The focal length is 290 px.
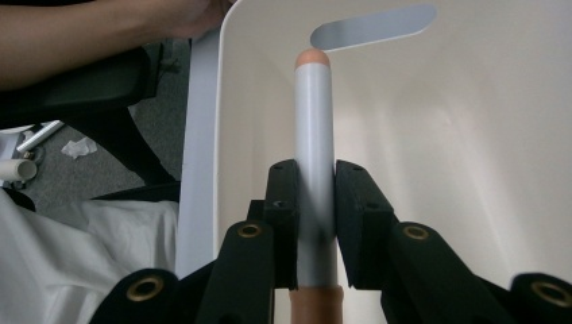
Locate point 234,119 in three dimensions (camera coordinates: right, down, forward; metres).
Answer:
(-0.027, -0.022, 0.152)

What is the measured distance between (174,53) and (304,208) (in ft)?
4.680

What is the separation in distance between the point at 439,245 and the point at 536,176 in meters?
0.188

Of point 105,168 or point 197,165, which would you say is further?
point 105,168

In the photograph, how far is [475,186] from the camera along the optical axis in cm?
23.2

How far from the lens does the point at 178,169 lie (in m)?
1.086

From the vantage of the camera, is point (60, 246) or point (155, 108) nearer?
point (60, 246)

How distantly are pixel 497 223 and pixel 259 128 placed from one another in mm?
192

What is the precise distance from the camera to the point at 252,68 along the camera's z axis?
19.1 cm

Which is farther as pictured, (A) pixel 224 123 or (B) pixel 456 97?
(B) pixel 456 97

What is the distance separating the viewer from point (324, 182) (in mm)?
95

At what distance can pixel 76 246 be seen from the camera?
1.086 ft

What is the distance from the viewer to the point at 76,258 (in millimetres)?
323

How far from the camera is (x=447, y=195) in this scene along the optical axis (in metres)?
0.234

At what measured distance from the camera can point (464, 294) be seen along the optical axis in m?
0.050

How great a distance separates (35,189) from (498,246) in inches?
57.86

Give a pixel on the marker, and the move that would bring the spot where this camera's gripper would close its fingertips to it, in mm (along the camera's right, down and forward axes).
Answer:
(313, 176), offset (0, -2, -17)

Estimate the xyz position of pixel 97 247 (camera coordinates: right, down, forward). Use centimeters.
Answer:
(-21.7, 9.9, 33.6)
